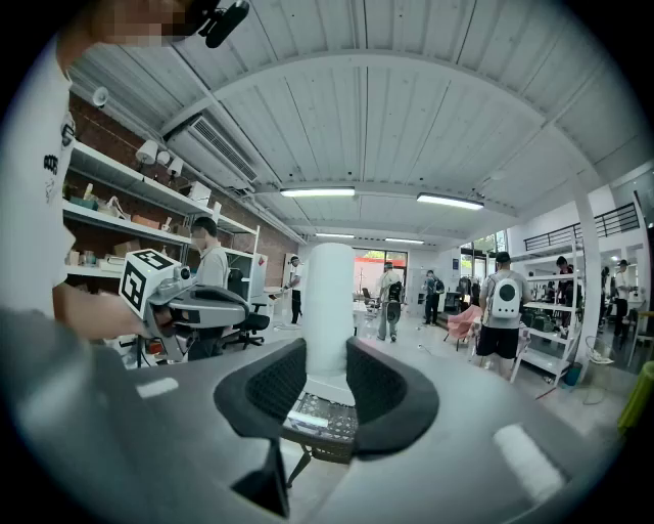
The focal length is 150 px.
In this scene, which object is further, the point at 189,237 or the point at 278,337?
the point at 278,337

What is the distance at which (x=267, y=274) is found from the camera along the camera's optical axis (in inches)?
157.75

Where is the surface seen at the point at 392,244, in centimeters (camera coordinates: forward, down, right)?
(483.7, -57.2, 211.3)

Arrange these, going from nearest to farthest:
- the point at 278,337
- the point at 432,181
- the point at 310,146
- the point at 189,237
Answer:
1. the point at 189,237
2. the point at 310,146
3. the point at 432,181
4. the point at 278,337

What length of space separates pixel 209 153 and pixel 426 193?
2.929m

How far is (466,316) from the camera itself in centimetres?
248.5

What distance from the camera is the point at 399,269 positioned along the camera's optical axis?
4.896 metres

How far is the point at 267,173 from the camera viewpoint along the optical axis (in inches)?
92.47

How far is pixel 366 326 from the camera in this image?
3.783 m

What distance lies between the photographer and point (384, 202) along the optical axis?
2.921 m

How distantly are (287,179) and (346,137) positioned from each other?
135.9 cm

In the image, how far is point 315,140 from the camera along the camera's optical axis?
5.325 feet

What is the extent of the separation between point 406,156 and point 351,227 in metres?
2.564

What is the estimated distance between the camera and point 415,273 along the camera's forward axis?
513.1 centimetres

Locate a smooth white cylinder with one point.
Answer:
[330,306]

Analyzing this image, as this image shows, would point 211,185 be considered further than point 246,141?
Yes

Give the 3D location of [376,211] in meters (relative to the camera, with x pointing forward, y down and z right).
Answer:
(3.396, -1.163, 1.111)

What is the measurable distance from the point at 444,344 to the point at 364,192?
3373 millimetres
